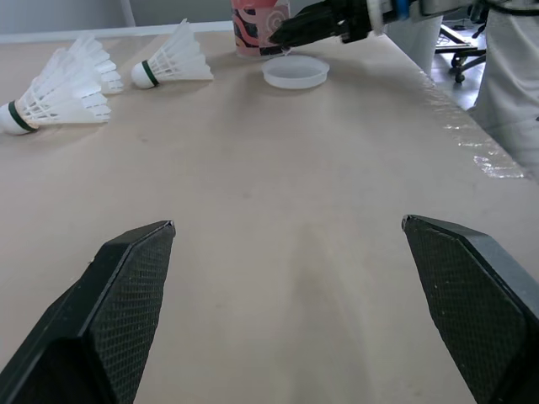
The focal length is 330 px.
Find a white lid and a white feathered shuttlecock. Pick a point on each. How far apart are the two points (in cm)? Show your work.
White lid: at (295, 71), depth ≈ 36.7 cm
White feathered shuttlecock: at (87, 50), depth ≈ 30.0 cm
Difference in the image plane ≈ 19.5 cm
Depth difference = 36.7 − 30.0 = 6.7 cm
Distance = √(difference in the image plane² + depth difference²) = √(19.5² + 6.7²) = 20.6 cm
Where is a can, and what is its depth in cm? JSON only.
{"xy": [257, 18], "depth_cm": 38.6}
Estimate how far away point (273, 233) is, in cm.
18.1
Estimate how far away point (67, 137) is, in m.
0.279
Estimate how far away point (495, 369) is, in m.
0.062
